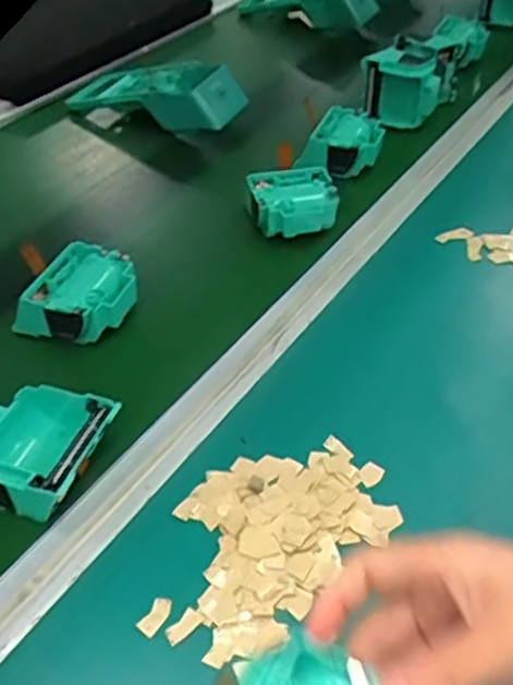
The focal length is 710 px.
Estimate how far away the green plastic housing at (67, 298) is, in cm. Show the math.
Endpoints: (18, 297), (137, 297)
Physical span ≈ 8.9 cm
Span in pixels = 137 − 18 = 119 px
Depth = focal length × physical span ÷ span in pixels = 710 × 8.9 ÷ 119 = 53.1 cm
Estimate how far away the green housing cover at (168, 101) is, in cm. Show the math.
Endpoints: (66, 105), (244, 93)
Physical span ≈ 19.5 cm
Span in pixels = √((244 − 66)² + (105 − 93)²) = 178 px
Depth = focal length × physical span ÷ span in pixels = 710 × 19.5 ÷ 178 = 77.8 cm
